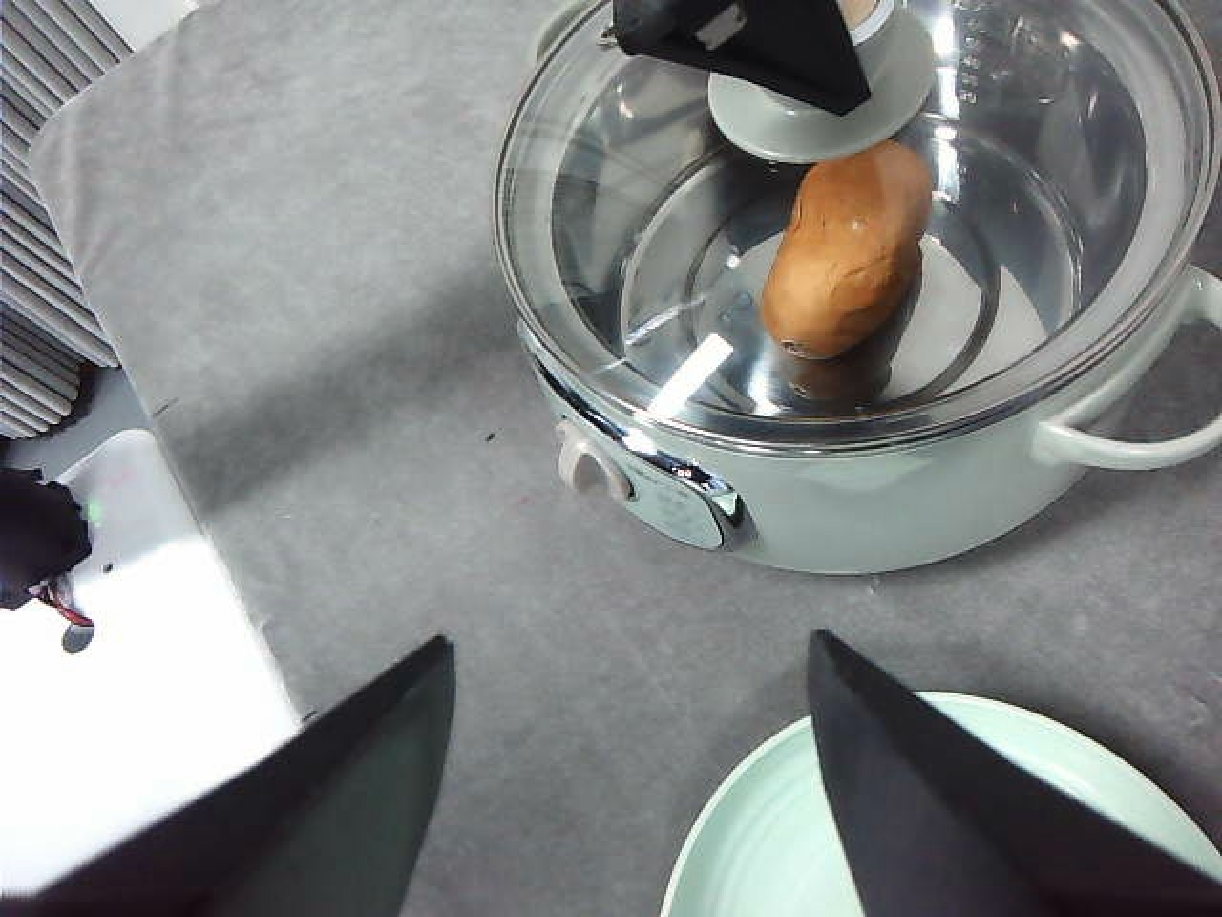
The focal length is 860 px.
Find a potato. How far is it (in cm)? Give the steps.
Position in the image: (846, 266)
Opposite edges: (788, 228), (917, 274)
Apparent size = √((917 − 788)² + (274 − 228)²) = 137 px
Physical size ≈ 5.6 cm
Depth = focal length × physical size / apparent size = 860 × 5.6 / 137 = 35.2 cm
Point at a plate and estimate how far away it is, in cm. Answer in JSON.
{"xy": [760, 851], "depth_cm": 33.2}
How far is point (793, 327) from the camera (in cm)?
33.7
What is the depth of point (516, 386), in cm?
45.6
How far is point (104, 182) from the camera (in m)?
0.611
